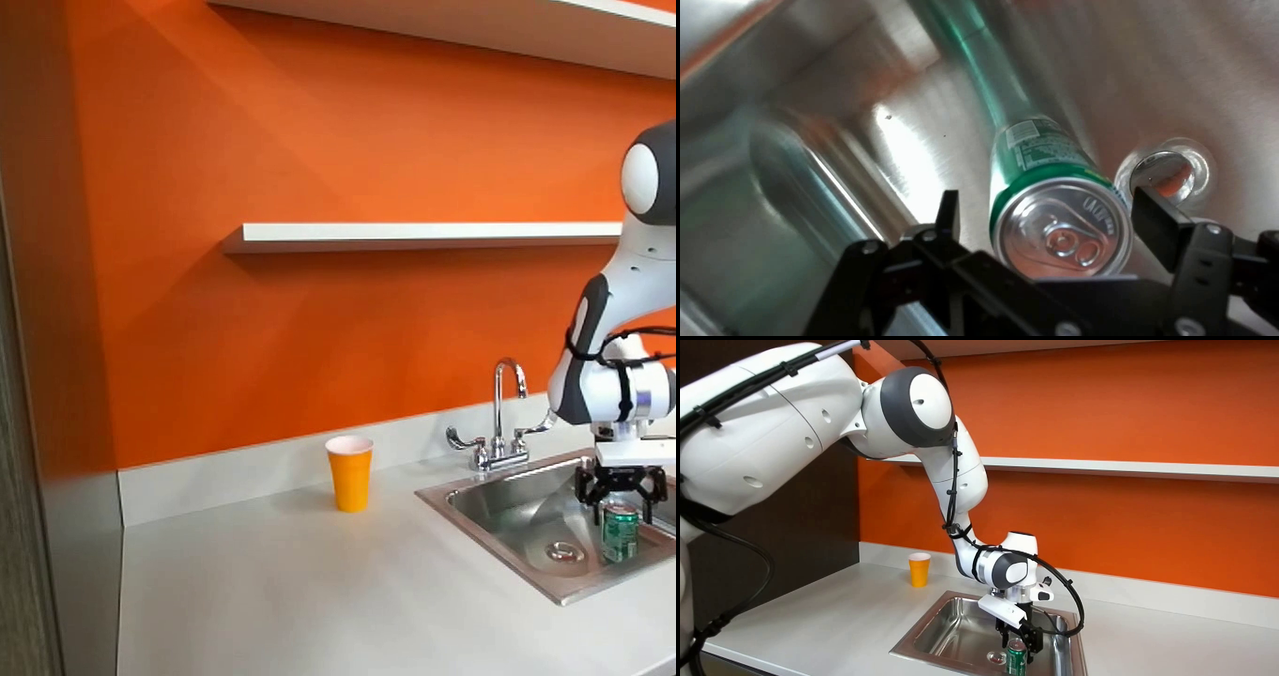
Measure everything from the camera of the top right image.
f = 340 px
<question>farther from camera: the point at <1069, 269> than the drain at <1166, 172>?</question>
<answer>No.</answer>
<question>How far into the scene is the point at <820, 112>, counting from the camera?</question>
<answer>Roughly 200 millimeters.</answer>
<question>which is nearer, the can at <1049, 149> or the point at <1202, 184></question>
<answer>The can at <1049, 149>.</answer>
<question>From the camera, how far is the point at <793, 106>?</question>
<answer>Roughly 192 millimeters.</answer>
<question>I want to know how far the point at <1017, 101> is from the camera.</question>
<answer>Roughly 212 millimeters.</answer>
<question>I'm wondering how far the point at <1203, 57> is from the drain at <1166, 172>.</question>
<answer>Roughly 72 millimeters.</answer>
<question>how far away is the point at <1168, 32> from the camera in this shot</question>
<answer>Roughly 195 millimeters.</answer>
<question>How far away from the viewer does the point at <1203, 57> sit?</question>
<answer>Roughly 199 millimeters.</answer>
